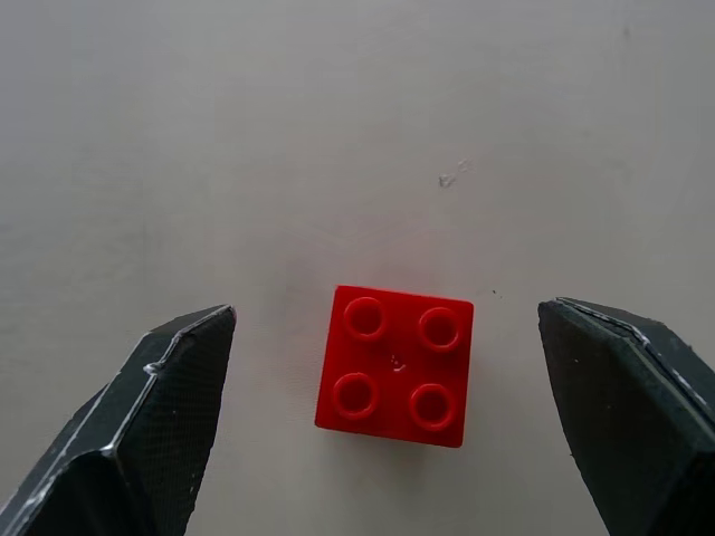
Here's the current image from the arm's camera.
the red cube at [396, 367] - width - 32 millimeters
